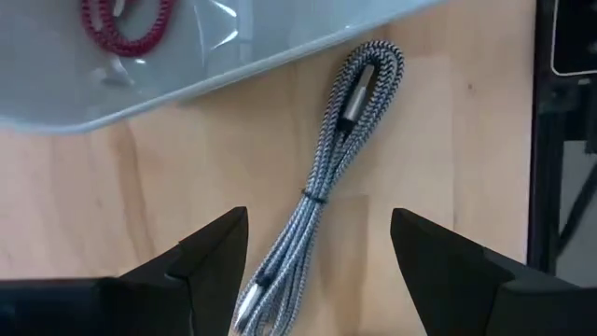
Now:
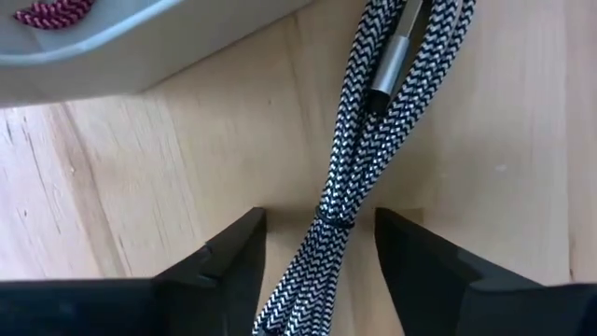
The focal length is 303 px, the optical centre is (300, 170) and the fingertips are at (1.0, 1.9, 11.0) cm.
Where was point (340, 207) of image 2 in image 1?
[321, 189]
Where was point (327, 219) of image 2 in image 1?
[311, 197]
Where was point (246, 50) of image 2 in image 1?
[261, 82]
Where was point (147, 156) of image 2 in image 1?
[181, 150]
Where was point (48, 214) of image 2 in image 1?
[94, 190]
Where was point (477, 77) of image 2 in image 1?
[405, 110]
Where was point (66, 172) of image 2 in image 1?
[115, 159]
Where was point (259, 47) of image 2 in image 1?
[270, 80]
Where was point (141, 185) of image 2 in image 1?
[173, 169]
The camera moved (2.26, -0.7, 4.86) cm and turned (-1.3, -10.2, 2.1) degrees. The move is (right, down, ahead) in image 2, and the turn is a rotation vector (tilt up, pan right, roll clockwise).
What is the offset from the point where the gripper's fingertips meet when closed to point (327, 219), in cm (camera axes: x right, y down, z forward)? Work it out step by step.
Match in image 1: (311, 197)
Lens distortion: small
Corrected for the turn = (311, 197) rotated by (1.3, 10.2, -2.1) degrees = (367, 189)
Parallax in x = 367 - 327 = 40 px
Pixels from centre = 367 - 300 = 67 px
Depth = (focal length × move right - pixels from centre × move ahead) / parallax = (303 × 2.26 - 67 × 4.86) / 40 = (684.78 - 325.62) / 40 = 359.16 / 40 = 9.0 cm
Right of the camera = (x - centre x) × depth / focal length = (327 - 300) × 9.0 / 303 = 0.8 cm
Down from the camera = (y - centre y) × depth / focal length = (219 - 170) × 9.0 / 303 = 1.5 cm
Offset = (right, down, depth) - fingertips = (0.8, 1.5, 9.0) - (1.0, 1.9, 11.0) = (-0.2, -0.4, -2.0) cm
Would the fingertips close on that exact spot? maybe
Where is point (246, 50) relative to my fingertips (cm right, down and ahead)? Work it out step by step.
Match in image 1: (261, 82)
Lens distortion: small
Corrected for the turn = (261, 82) rotated by (1.3, 10.2, -2.1) degrees = (312, 76)
Parallax in x = 312 - 246 = 66 px
Pixels from centre = 312 - 300 = 12 px
Depth = (focal length × move right - pixels from centre × move ahead) / parallax = (303 × 2.26 - 12 × 4.86) / 66 = (684.78 - 58.32) / 66 = 626.46 / 66 = 9.5 cm
Right of the camera = (x - centre x) × depth / focal length = (246 - 300) × 9.5 / 303 = -1.7 cm
Down from the camera = (y - centre y) × depth / focal length = (50 - 170) × 9.5 / 303 = -3.8 cm
Offset = (right, down, depth) - fingertips = (-1.7, -3.8, 9.5) - (1.0, 1.9, 11.0) = (-2.7, -5.7, -1.5) cm
Would the fingertips close on that exact spot? no
